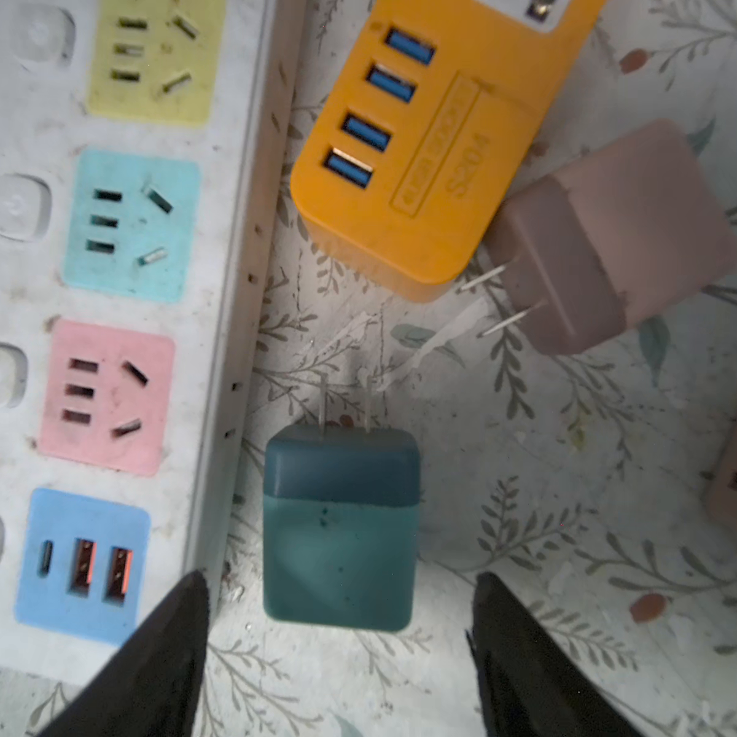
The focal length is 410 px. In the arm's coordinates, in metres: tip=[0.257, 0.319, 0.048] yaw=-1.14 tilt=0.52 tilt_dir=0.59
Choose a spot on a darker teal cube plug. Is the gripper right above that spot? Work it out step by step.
Darker teal cube plug: at (340, 529)
Spot straight below the gripper: (349, 575)
Offset right in the image ≈ -0.002 m
Offset up in the image ≈ 0.011 m
Image right, in the arm's axes = (cos(yaw), sin(yaw)) = (cos(-1.14), sin(-1.14)) = (0.418, -0.909)
Image up, in the arm's axes = (-sin(yaw), cos(yaw)) = (0.909, 0.418)
Move = offset right · image right + offset up · image up = -0.002 · (0.418, -0.909) + 0.011 · (0.909, 0.418) = (0.009, 0.006) m
Goal = tip + move = (0.257, 0.319) + (0.009, 0.006) = (0.266, 0.325) m
Length of the move = √(0.009² + 0.006²) = 0.011 m
Lined up (within 0.02 m)? 0.011 < 0.02, so yes
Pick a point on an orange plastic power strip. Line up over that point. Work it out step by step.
Orange plastic power strip: at (409, 161)
Spot straight below the gripper: (349, 575)
Offset right in the image ≈ 0.015 m
Offset up in the image ≈ 0.097 m
Image right, in the arm's axes = (cos(yaw), sin(yaw)) = (cos(-1.14), sin(-1.14)) = (0.418, -0.909)
Image up, in the arm's axes = (-sin(yaw), cos(yaw)) = (0.909, 0.418)
Move = offset right · image right + offset up · image up = 0.015 · (0.418, -0.909) + 0.097 · (0.909, 0.418) = (0.094, 0.027) m
Goal = tip + move = (0.257, 0.319) + (0.094, 0.027) = (0.351, 0.346) m
Length of the move = √(0.094² + 0.027²) = 0.098 m
Lined up before the move (within 0.02 m)? 0.098 ≥ 0.02, so no
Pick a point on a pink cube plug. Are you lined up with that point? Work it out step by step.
Pink cube plug: at (615, 235)
Spot straight below the gripper: (349, 575)
Offset right in the image ≈ 0.064 m
Offset up in the image ≈ 0.080 m
Image right, in the arm's axes = (cos(yaw), sin(yaw)) = (cos(-1.14), sin(-1.14)) = (0.418, -0.909)
Image up, in the arm's axes = (-sin(yaw), cos(yaw)) = (0.909, 0.418)
Move = offset right · image right + offset up · image up = 0.064 · (0.418, -0.909) + 0.080 · (0.909, 0.418) = (0.099, -0.025) m
Goal = tip + move = (0.257, 0.319) + (0.099, -0.025) = (0.356, 0.294) m
Length of the move = √(0.099² + (-0.025)²) = 0.102 m
Lined up (within 0.02 m)? 0.102 ≥ 0.02, so no
